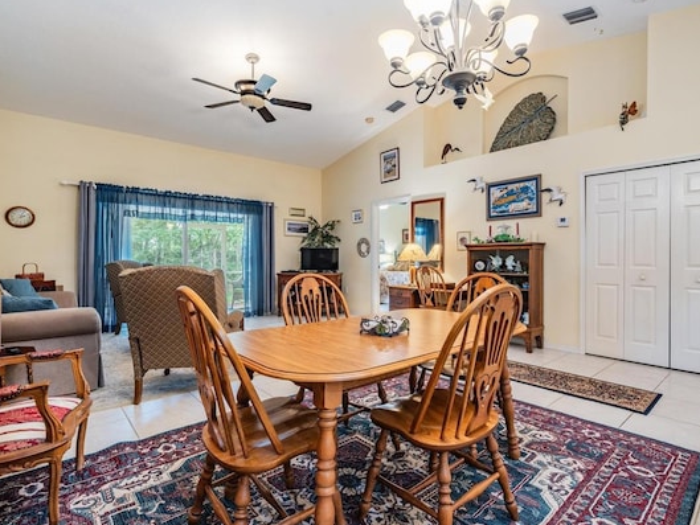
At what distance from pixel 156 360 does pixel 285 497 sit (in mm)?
1666

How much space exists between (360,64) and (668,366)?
452 centimetres

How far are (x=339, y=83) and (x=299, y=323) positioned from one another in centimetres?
359

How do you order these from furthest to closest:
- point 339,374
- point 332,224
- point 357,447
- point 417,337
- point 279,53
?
point 332,224
point 279,53
point 357,447
point 417,337
point 339,374

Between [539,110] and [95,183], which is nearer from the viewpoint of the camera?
[539,110]

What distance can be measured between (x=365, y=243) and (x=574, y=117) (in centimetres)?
367

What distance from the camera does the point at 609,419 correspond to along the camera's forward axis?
2362mm

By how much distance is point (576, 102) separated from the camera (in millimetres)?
4166

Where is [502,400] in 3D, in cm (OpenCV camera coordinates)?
(85, 76, 204)

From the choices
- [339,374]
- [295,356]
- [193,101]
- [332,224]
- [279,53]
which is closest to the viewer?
[339,374]

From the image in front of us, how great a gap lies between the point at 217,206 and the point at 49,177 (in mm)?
2156

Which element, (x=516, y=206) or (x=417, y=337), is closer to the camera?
(x=417, y=337)

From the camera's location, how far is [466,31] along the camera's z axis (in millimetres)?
2472

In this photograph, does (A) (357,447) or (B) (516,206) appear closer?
(A) (357,447)

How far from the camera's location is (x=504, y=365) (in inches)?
73.1

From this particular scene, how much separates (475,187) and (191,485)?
443 centimetres

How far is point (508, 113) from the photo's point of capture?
4841 millimetres

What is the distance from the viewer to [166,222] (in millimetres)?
6172

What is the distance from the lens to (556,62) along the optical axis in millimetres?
4308

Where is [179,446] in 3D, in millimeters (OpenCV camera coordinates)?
(-948, 1029, 2164)

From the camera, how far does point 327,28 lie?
150 inches

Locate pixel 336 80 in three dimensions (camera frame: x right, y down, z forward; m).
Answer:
(-0.15, -2.27, 4.74)

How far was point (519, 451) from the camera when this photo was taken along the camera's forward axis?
197cm
